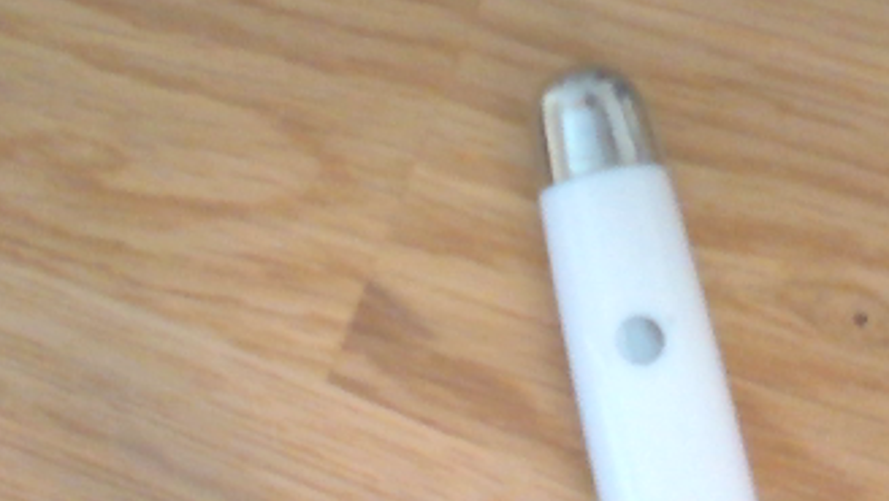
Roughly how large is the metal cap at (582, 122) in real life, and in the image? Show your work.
Actual span ~ 1.2 cm
Opposite edges: (544, 130), (644, 110)
Apparent span = sqrt((644 - 544)**2 + (130 - 110)**2) = 102 px
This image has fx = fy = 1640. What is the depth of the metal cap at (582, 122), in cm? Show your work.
Distance = focal length * actual span / apparent span = 1640 * 1.2 / 102 = 19.3 cm
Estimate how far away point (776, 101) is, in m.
0.201
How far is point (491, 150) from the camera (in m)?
0.201
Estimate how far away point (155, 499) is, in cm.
19.4
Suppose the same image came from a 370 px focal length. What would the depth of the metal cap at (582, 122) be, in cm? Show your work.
Distance = focal length * actual span / apparent span = 370 * 1.2 / 102 = 4.4 cm
